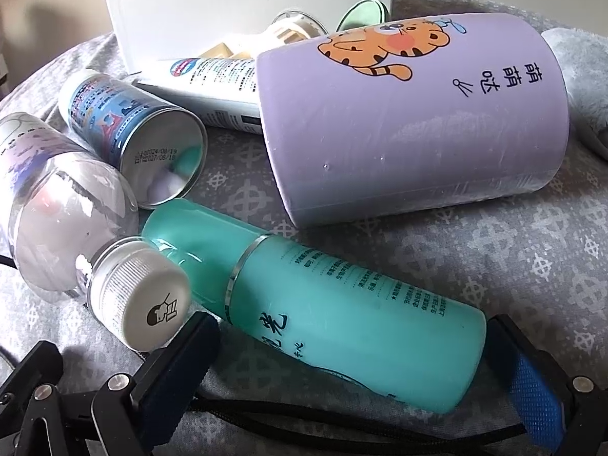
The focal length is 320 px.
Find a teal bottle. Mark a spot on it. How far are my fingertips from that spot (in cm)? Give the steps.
Where the fingertips would meet: at (351, 309), depth ~ 12.9 cm
Teal bottle: at (403, 341), depth ~ 8.3 cm
Ahead = object depth - fingertip depth = 8.3 - 12.9 = -4.6 cm
Right of the fingertips ~ 1.4 cm
Down from the fingertips ~ -0.3 cm
Distance = sqrt(ahead**2 + right**2 + down**2) = sqrt((-4.6)**2 + 1.4**2 + (-0.3)**2) = 4.8 cm
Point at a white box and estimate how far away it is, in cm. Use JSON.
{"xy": [172, 10], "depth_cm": 20.2}
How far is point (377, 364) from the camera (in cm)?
8.3
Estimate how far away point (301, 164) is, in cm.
10.1
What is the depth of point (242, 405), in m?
0.092
